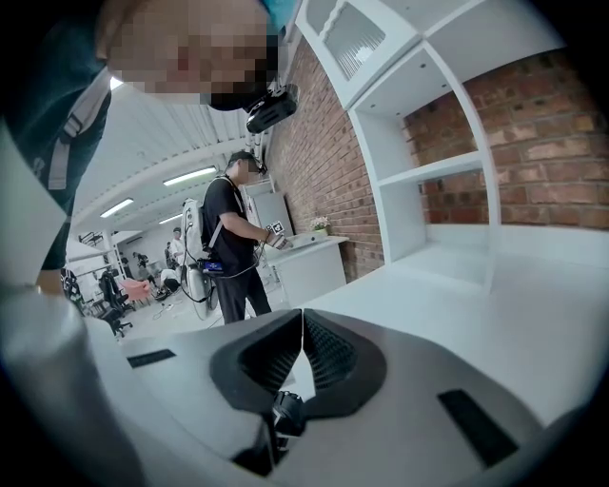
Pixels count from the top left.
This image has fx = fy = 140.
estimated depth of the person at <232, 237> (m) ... 0.74
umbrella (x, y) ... not in the image
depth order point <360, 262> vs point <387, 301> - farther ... point <360, 262>
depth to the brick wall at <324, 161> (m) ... 1.05
